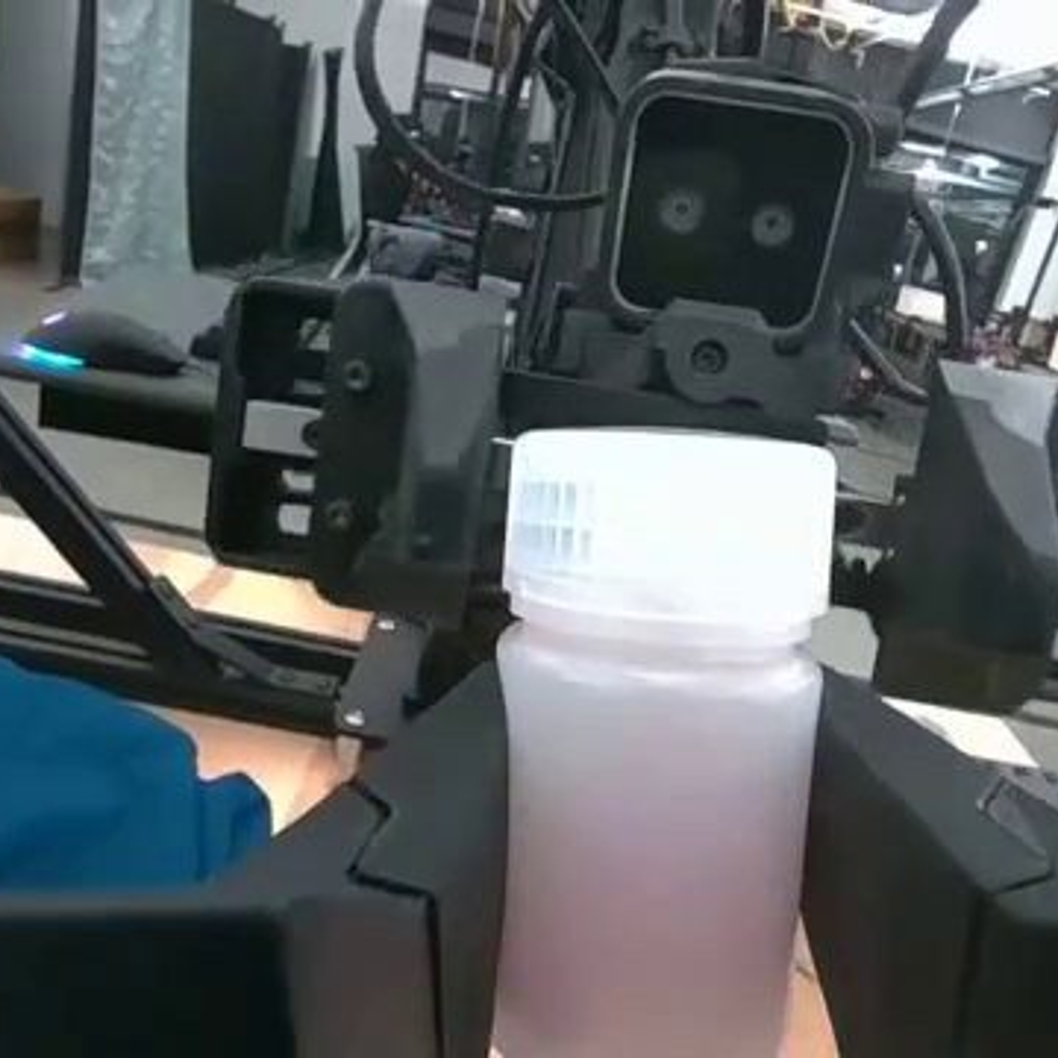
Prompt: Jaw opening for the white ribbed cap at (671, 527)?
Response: For the white ribbed cap at (671, 527), the width is 1.7 cm.

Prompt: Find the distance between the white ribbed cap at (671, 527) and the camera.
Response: From the lens, the white ribbed cap at (671, 527) is about 8.4 cm away.

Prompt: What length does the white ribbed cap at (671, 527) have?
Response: The estimated length of the white ribbed cap at (671, 527) is 3.1 cm.

